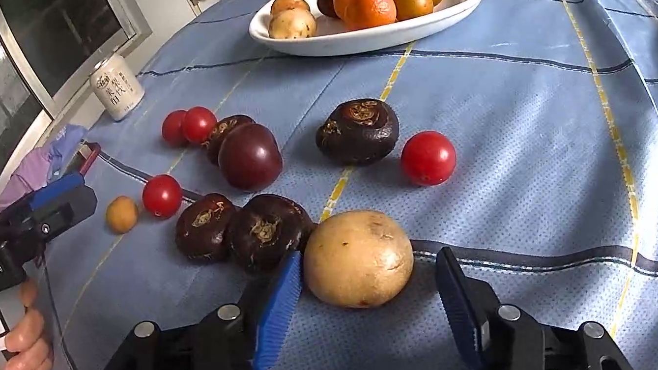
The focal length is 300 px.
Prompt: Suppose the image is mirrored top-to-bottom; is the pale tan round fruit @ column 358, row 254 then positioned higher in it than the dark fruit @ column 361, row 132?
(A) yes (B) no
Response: A

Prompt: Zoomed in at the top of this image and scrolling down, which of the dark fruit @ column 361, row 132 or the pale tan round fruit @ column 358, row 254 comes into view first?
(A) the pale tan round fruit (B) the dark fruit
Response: B

